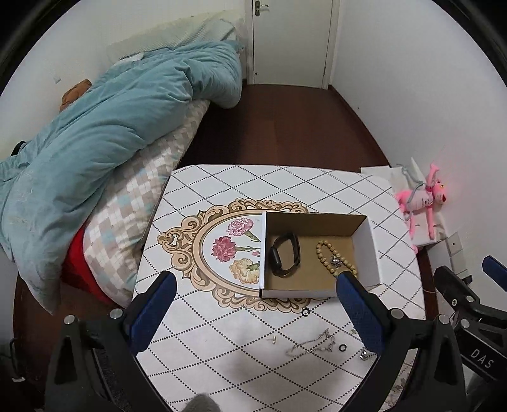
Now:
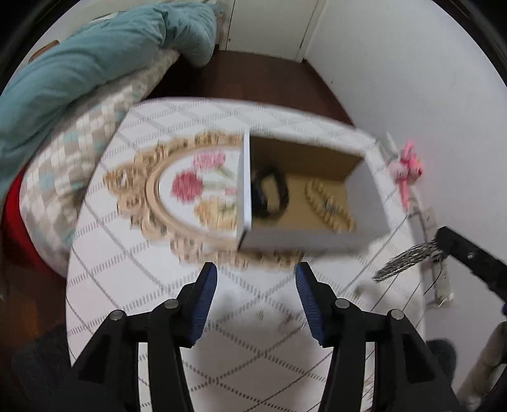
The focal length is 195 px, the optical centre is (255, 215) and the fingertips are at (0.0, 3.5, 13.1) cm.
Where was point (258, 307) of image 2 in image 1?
[272, 337]
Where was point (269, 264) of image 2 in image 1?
[283, 307]
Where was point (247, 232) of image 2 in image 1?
[262, 290]
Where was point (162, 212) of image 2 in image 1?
[206, 268]
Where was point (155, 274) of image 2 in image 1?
[201, 312]
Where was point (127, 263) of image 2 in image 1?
[181, 304]
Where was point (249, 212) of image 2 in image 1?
[262, 278]
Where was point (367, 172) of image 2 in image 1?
[368, 229]
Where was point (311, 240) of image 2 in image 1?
[314, 293]
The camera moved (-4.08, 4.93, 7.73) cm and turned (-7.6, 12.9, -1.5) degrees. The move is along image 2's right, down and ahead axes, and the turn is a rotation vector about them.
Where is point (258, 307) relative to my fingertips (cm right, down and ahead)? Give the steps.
In image 1: (272, 337)
Lens distortion: too large to triangulate
Estimated depth ≈ 19.5 cm
Right of the camera ≈ 0.3 cm
Down from the camera ≈ 10.1 cm
Offset = (right, down, depth) − fingertips = (0.3, 10.1, 19.5) − (0.0, 3.5, 13.1) = (0.3, 6.6, 6.4) cm
Between the fingers? no
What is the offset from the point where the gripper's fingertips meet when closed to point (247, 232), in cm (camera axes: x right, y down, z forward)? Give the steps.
In image 1: (262, 290)
Lens distortion: small
Without the rotation = (262, 290) rotated by (7.6, -12.9, 1.5) degrees = (217, 262)
Disparity in x = 217 − 247 = -30 px
Pixels from centre = 217 − 255 = -38 px
Depth = (focal length × move right − pixels from centre × move ahead) ÷ disparity = (195 × (-4.08) − (-38) × 7.73) ÷ (-30) = (-795.6 − (-293.74)) ÷ (-30) = -501.86 ÷ (-30) = 16.7 cm
Right of the camera = (x − centre x) × depth ÷ focal length = (247 − 255) × 16.7 ÷ 195 = -0.7 cm
Down from the camera = (y − centre y) × depth ÷ focal length = (232 − 215) × 16.7 ÷ 195 = 1.5 cm
Offset = (right, down, depth) − fingertips = (-0.7, 1.5, 16.7) − (0.0, 3.5, 13.1) = (-0.7, -2.0, 3.6) cm
Between the fingers? no
